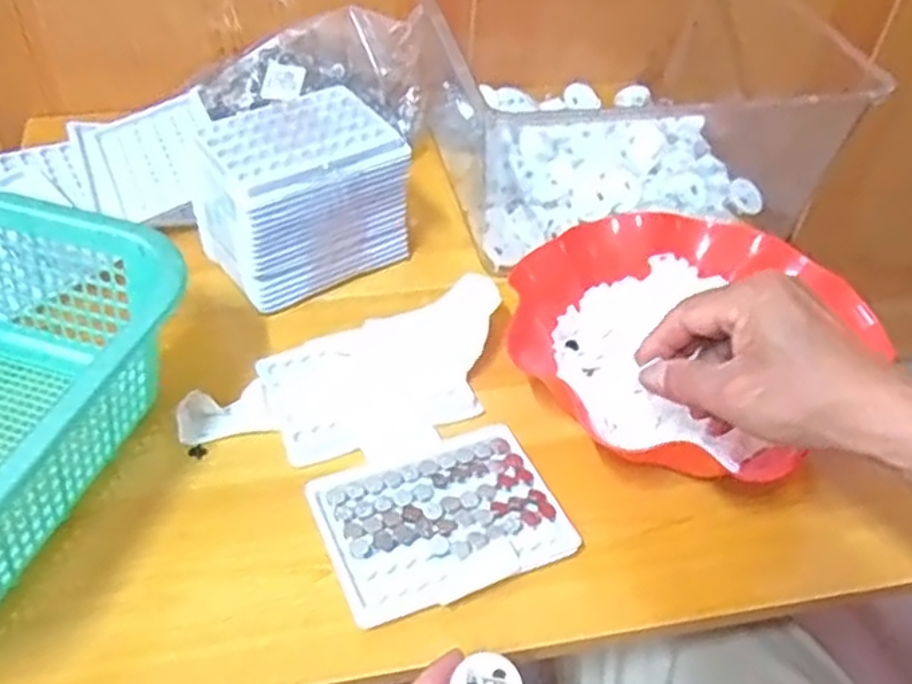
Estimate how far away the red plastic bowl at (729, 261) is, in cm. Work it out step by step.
Edge pixels: (507, 347), (893, 347)
True span ≈ 25.5 cm
Span in the image = 893 − 507 = 386 px
Focal length ≈ 840 px
Distance from the camera = focal length × true span ÷ span in the image = 840 × 25.5 ÷ 386 = 55.5 cm
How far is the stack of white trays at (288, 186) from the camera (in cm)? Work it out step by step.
Edge pixels: (301, 96), (301, 301)
True span ≈ 14.9 cm
Span in the image = 301 − 96 = 205 px
Distance from the camera = focal length × true span ÷ span in the image = 840 × 14.9 ÷ 205 = 61.1 cm
